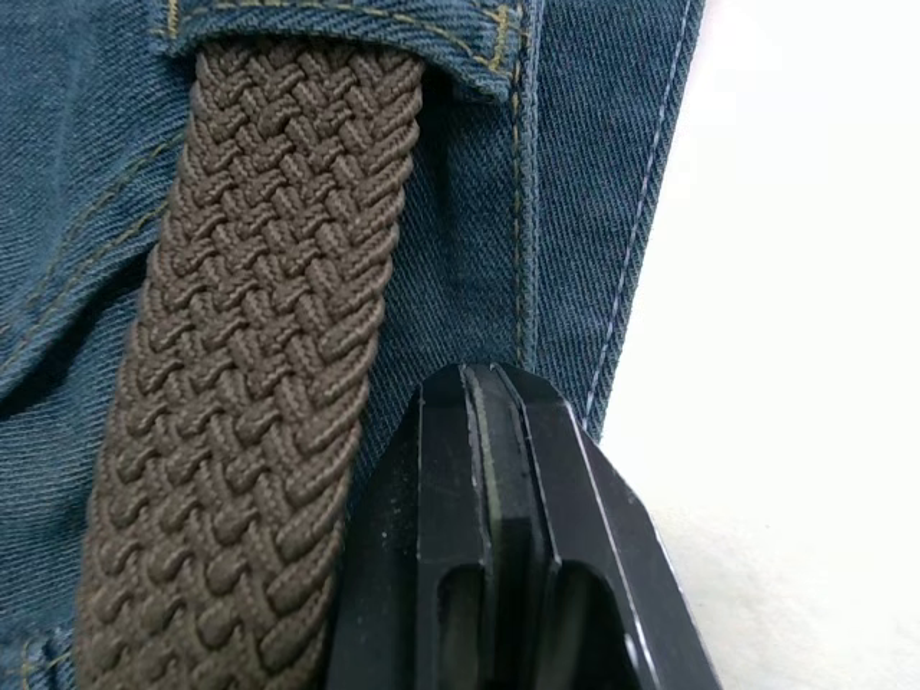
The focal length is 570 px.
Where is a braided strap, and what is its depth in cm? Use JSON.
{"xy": [212, 546], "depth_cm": 5.9}
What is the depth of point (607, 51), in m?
0.099
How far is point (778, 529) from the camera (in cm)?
9.2
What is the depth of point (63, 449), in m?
0.090
